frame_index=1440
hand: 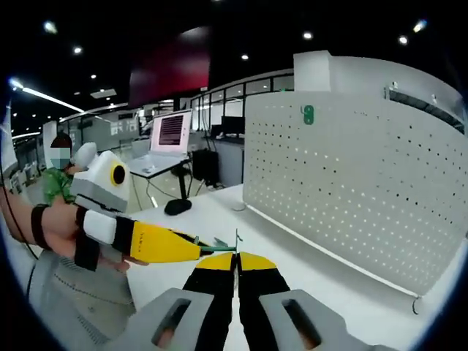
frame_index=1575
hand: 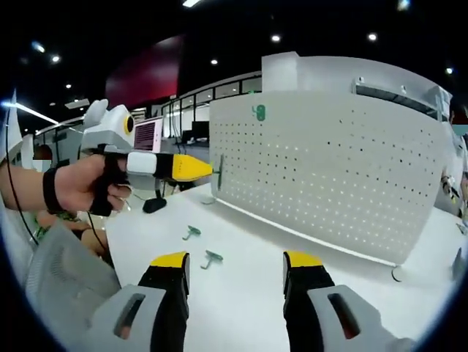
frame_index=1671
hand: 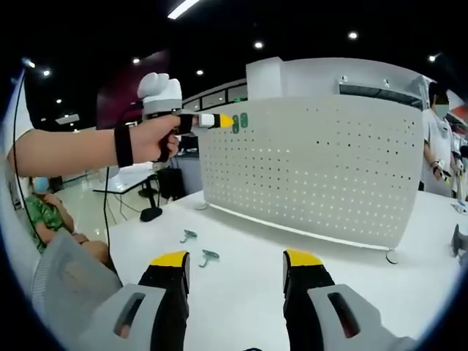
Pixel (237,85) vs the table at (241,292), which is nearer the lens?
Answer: The table at (241,292)
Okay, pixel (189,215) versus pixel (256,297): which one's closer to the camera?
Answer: Pixel (256,297)
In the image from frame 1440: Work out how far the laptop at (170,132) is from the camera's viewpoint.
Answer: 75.3 centimetres
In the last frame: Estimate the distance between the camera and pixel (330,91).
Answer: 193.7 centimetres
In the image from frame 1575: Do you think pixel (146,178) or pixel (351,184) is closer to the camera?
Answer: Pixel (146,178)
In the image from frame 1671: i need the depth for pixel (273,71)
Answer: 220.9 centimetres
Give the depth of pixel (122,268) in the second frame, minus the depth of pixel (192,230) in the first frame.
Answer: -16.8 centimetres
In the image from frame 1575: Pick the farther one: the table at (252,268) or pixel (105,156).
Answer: The table at (252,268)
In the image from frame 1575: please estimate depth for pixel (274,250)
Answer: 33.9 centimetres
